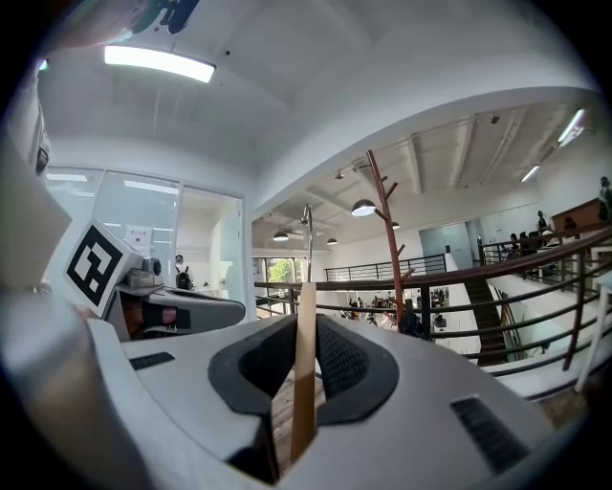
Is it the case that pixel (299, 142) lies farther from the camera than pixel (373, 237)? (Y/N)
N
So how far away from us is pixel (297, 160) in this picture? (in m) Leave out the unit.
1.68
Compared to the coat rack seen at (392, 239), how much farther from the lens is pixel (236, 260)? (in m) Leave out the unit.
1.54
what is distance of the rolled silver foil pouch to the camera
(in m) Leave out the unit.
no rolled silver foil pouch visible
